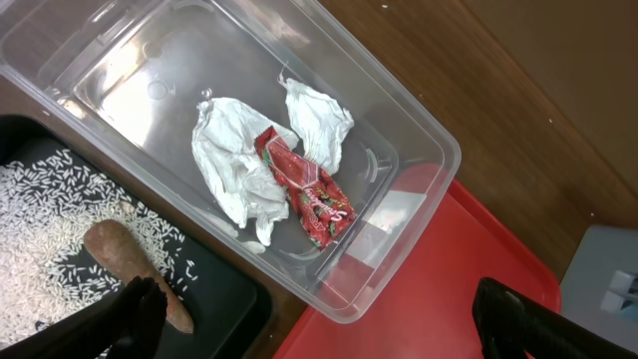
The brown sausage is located 10 inches from the end effector's fingertips.
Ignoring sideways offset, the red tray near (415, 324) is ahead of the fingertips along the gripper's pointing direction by 8 inches.
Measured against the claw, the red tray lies right.
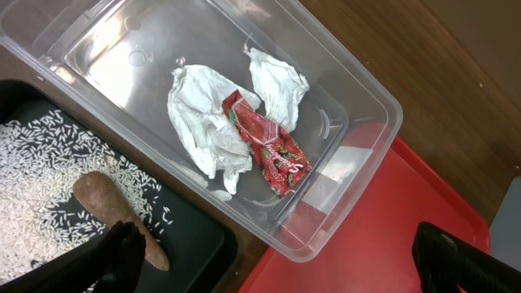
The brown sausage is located 10 inches from the end effector's fingertips.
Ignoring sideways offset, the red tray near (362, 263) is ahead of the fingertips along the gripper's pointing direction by 8 inches.
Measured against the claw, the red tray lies right.
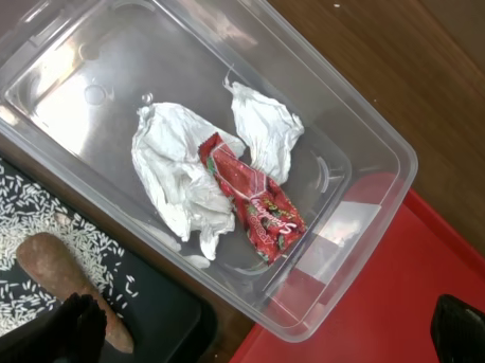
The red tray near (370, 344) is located 13 inches from the end effector's fingertips.
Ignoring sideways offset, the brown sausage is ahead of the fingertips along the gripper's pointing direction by 6 inches.
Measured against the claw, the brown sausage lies left.
